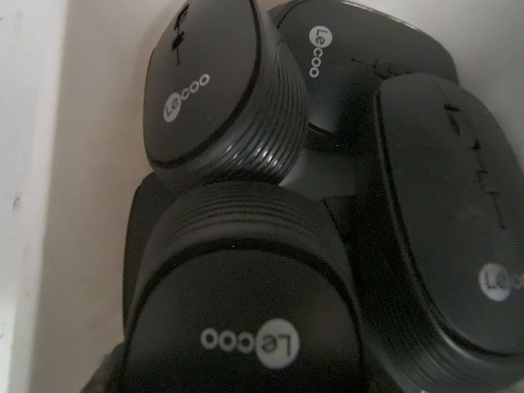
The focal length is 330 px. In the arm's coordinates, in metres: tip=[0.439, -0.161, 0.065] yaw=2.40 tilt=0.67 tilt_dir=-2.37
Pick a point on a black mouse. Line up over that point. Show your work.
Black mouse: at (243, 289)
Spot straight below the gripper: (236, 356)
Error right in the image ≈ 0.000 m
Error up in the image ≈ 0.021 m
Image right, in the arm's axes = (cos(yaw), sin(yaw)) = (cos(2.40), sin(2.40)) = (-0.737, 0.675)
Image up, in the arm's axes = (-sin(yaw), cos(yaw)) = (-0.675, -0.737)
Move = error right * image right + error up * image up = 0.000 * (-0.737, 0.675) + 0.021 * (-0.675, -0.737) = (-0.014, -0.015) m
Target = tip + move = (0.439, -0.161) + (-0.014, -0.015) = (0.425, -0.176) m
Distance to move = sqrt((-0.014)^2 + (-0.015)^2) = 0.021 m
Lined up before moving (within 0.02 m)? 0.021 >= 0.02, so no
